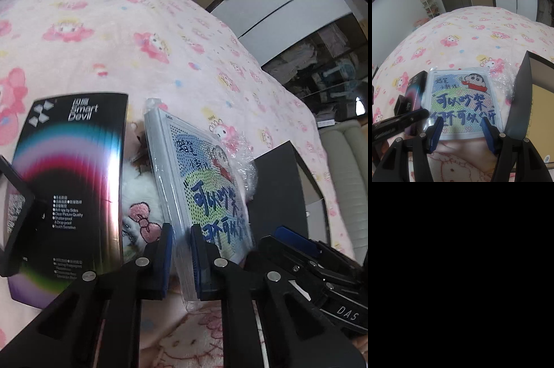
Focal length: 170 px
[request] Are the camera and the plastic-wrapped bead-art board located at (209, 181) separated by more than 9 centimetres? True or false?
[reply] True.
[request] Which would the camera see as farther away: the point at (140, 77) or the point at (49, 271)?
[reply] The point at (140, 77) is deeper.
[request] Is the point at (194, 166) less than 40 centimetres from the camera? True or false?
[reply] True.
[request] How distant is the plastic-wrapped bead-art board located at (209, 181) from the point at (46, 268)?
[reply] About 16.1 centimetres, straight-line.
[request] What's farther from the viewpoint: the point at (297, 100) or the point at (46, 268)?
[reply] The point at (297, 100) lies farther out.
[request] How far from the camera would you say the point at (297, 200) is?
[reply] Roughly 22.1 centimetres.
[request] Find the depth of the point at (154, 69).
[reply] Its depth is about 23.3 centimetres.
